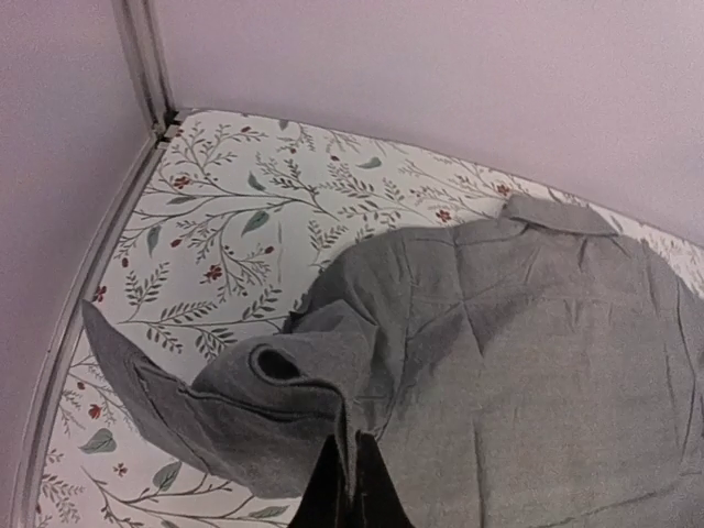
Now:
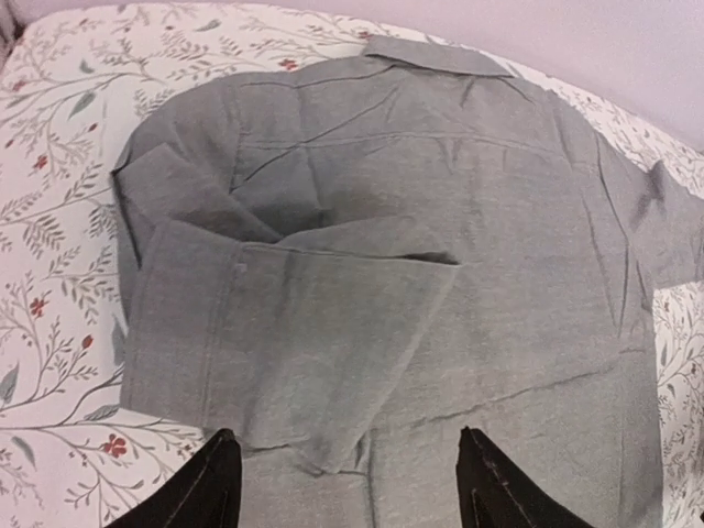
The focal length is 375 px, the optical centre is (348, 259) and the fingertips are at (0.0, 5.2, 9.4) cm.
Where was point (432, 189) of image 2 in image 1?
[558, 344]
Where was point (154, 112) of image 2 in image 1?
[333, 254]
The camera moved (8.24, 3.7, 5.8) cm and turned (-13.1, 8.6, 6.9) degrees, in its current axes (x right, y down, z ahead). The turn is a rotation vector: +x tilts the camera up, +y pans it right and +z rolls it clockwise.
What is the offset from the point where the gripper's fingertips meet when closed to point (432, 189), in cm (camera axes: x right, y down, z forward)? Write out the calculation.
In image 1: (558, 344)
Lens distortion: too large to triangulate
Depth ≈ 28.8 cm
Right of the camera ≈ 6.6 cm
Down from the camera ≈ -5.5 cm
Offset = (right, down, depth) - fingertips = (6.6, -5.5, 28.8) - (0.0, 5.2, 9.4) = (6.6, -10.7, 19.4) cm
Between the fingers? no
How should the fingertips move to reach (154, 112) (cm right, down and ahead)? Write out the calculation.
In image 1: (333, 254)
Lens distortion: too large to triangulate
Depth ≈ 24.6 cm
Right of the camera ≈ -14.8 cm
Down from the camera ≈ -11.2 cm
Offset = (right, down, depth) - fingertips = (-14.8, -11.2, 24.6) - (0.0, 5.2, 9.4) = (-14.8, -16.4, 15.2) cm
Between the fingers? no
